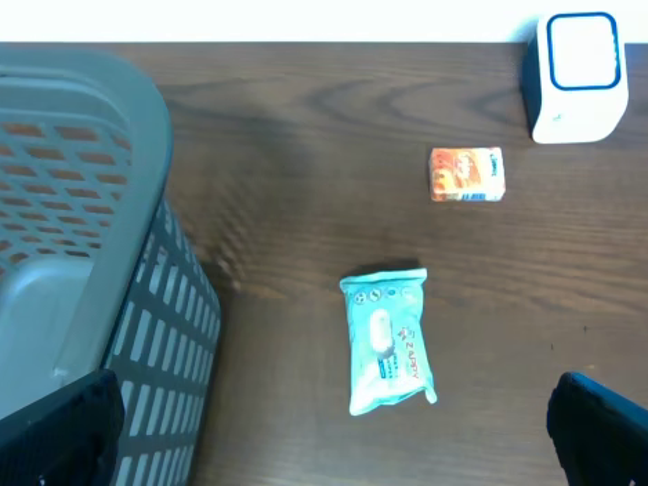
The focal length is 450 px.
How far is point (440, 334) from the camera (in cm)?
43.6
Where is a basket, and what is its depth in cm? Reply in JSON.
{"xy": [11, 196], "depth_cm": 34.7}
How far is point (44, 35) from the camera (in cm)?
62.4
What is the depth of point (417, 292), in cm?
42.4
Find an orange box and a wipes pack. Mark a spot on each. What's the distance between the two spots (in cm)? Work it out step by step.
Orange box: at (467, 176), depth ≈ 47.3 cm
Wipes pack: at (387, 340), depth ≈ 40.2 cm
Difference across the image ≈ 18.3 cm
Depth difference = 47.3 - 40.2 = 7.1 cm
Straight-line distance = sqrt(difference across the image^2 + depth difference^2) = sqrt(18.3^2 + 7.1^2) = 19.6 cm
